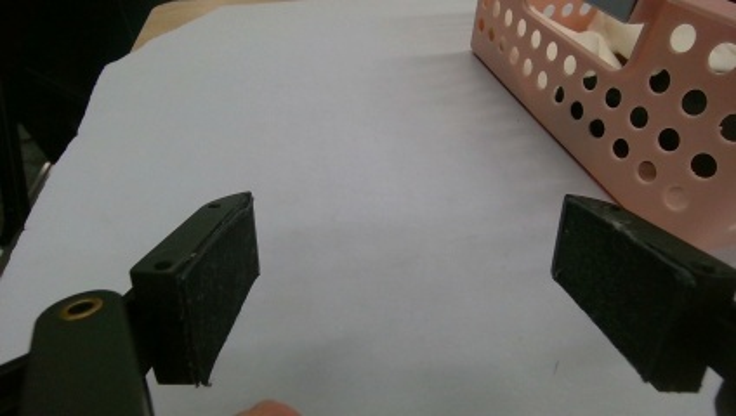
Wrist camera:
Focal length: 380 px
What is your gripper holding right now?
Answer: Nothing, it's empty.
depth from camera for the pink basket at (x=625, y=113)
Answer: The distance from the camera to the pink basket at (x=625, y=113) comes out to 0.154 m.
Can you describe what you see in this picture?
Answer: I see my two black gripper jaws open above a white surface, with a pink basket full of round holes at the upper right.
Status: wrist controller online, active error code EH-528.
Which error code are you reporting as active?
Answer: EH-528
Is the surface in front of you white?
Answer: Yes, the surface is white.
